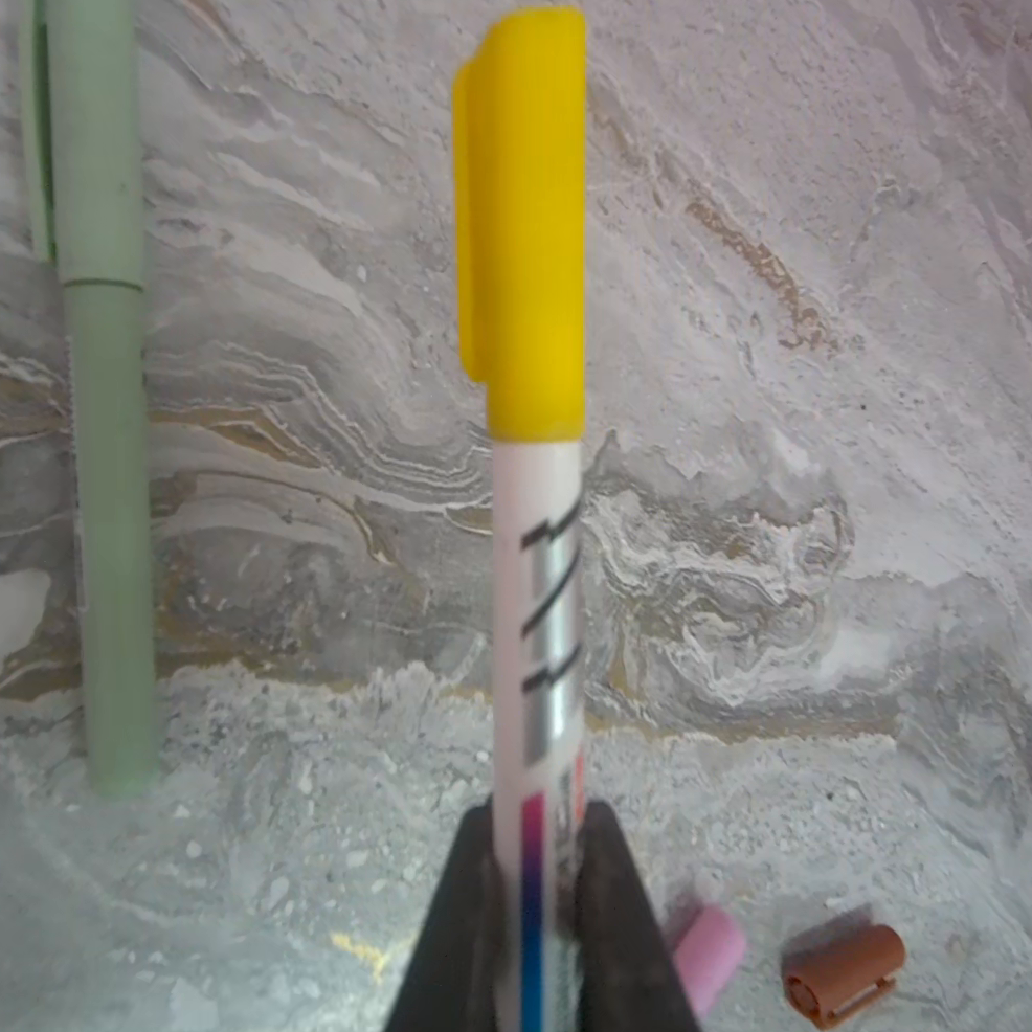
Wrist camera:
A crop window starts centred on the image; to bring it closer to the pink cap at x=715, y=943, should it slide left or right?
right
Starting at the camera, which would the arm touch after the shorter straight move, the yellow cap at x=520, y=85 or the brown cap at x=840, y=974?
the yellow cap
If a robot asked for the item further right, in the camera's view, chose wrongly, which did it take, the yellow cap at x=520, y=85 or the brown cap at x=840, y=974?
the yellow cap
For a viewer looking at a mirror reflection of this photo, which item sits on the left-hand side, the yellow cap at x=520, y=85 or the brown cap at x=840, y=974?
the brown cap
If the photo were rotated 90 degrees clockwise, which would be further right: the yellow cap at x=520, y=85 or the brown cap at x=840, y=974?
the yellow cap
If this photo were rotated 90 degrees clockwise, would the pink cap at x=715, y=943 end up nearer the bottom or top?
bottom
